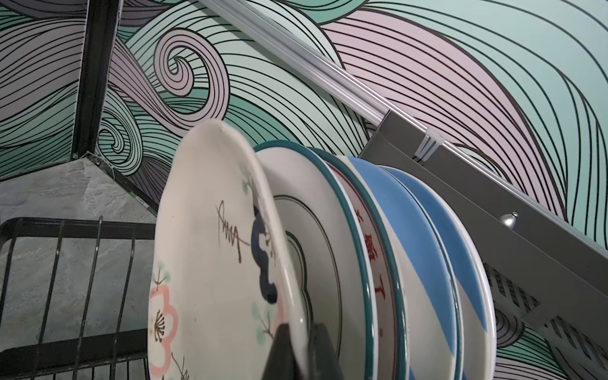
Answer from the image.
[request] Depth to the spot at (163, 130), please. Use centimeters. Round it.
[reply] 56 cm
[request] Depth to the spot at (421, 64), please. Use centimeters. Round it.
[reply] 37 cm
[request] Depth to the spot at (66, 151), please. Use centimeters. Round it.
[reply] 61 cm
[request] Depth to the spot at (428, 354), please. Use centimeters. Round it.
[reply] 15 cm
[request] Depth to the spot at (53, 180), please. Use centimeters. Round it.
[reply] 52 cm
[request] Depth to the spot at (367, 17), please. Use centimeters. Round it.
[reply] 37 cm
